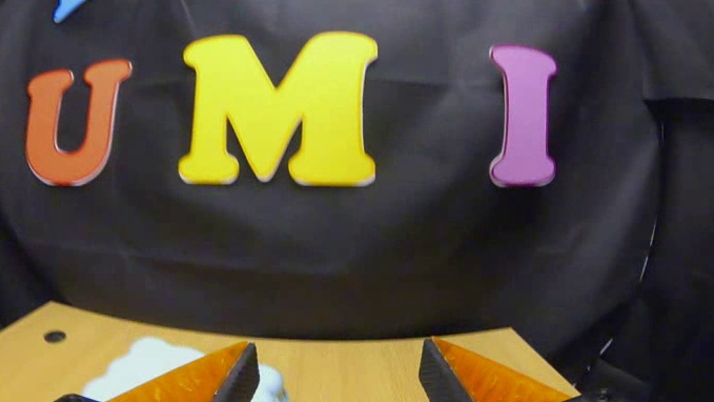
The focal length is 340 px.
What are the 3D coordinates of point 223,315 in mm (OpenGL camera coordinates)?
(-242, -237, -541)

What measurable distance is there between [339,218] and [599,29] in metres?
0.763

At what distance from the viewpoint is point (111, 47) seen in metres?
0.449

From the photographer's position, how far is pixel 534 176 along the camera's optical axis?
21.37 inches

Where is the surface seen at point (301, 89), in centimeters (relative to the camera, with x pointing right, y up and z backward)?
(-8.7, 19.8, -49.2)

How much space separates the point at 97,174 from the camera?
0.479m

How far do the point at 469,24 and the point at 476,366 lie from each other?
0.608 meters

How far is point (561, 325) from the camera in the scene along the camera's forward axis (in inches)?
24.27

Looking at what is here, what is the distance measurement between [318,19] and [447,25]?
8.90 inches

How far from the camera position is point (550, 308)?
60.3cm

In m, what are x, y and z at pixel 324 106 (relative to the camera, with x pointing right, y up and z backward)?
(-0.050, 0.167, -0.499)

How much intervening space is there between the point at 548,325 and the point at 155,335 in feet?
2.718

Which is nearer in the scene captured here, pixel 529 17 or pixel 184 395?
pixel 184 395

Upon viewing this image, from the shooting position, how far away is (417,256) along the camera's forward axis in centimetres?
55.1

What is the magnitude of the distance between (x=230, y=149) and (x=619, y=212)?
808 mm

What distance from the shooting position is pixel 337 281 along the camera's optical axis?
0.546 meters

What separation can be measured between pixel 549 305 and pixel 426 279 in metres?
0.313

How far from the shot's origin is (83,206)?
484 millimetres

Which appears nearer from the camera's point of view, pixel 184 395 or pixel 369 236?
pixel 184 395

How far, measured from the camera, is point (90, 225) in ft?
1.608

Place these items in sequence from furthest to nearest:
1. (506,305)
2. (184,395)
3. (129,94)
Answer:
(506,305)
(129,94)
(184,395)

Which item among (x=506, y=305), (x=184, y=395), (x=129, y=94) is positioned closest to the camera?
(x=184, y=395)

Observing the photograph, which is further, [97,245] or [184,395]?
[97,245]
